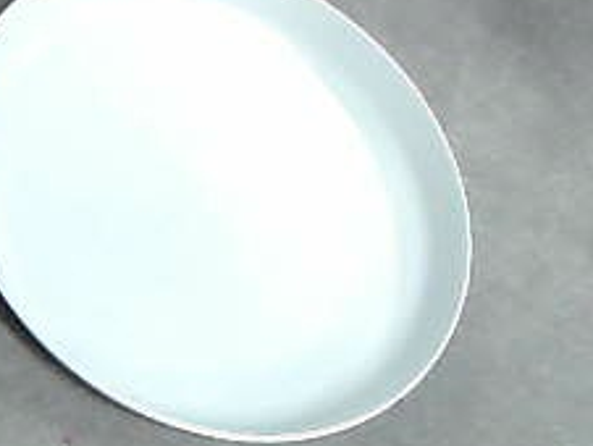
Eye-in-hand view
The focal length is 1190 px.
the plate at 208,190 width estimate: 0.189 m.
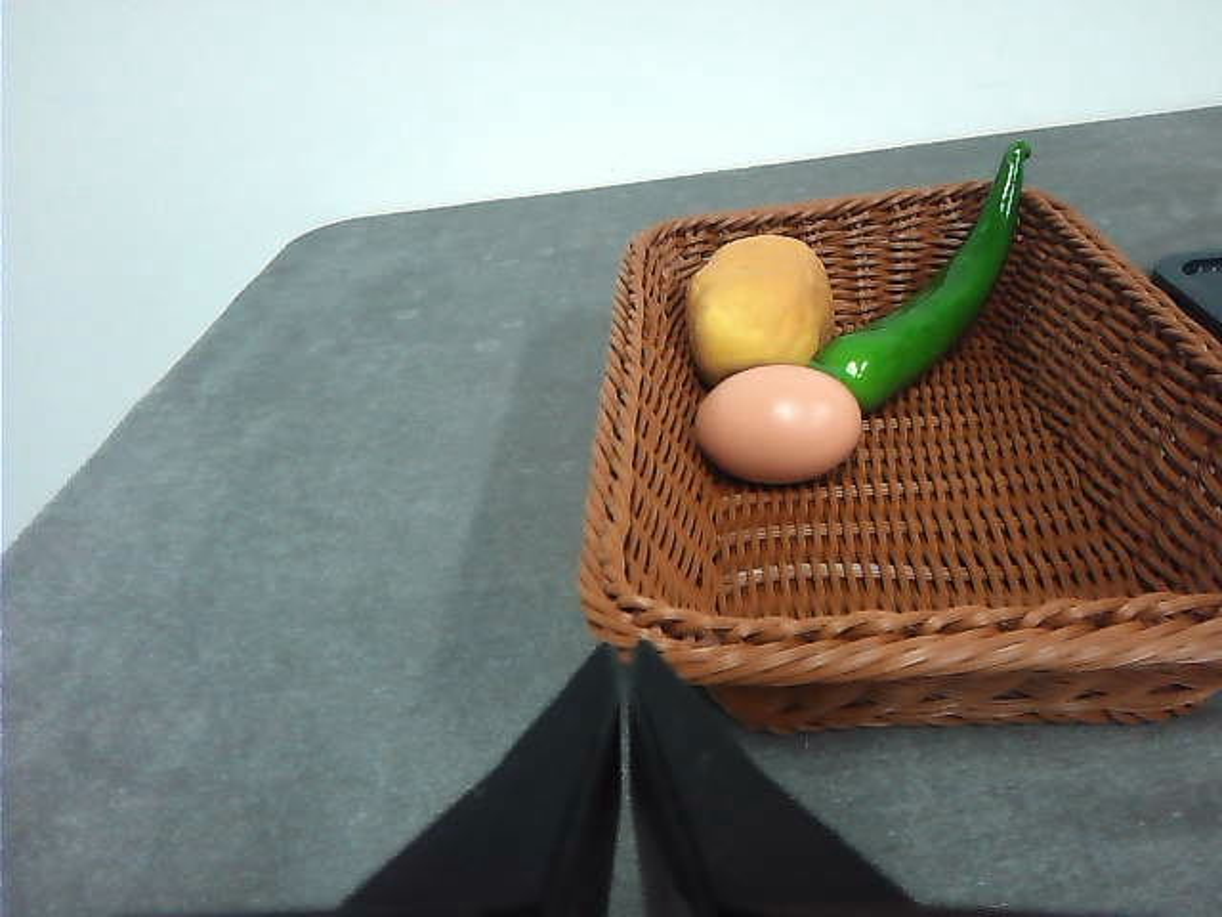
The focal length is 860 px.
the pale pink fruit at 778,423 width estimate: 0.059 m.
